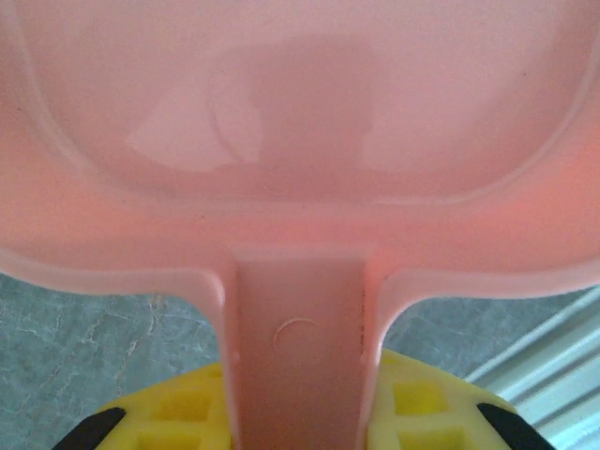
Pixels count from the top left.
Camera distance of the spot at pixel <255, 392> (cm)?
6.1cm
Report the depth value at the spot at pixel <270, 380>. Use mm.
61mm
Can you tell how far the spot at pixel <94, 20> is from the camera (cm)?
7.3cm
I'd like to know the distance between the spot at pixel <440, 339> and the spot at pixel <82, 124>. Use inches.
8.8in
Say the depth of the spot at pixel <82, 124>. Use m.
0.078m
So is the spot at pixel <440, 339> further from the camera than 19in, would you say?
nope
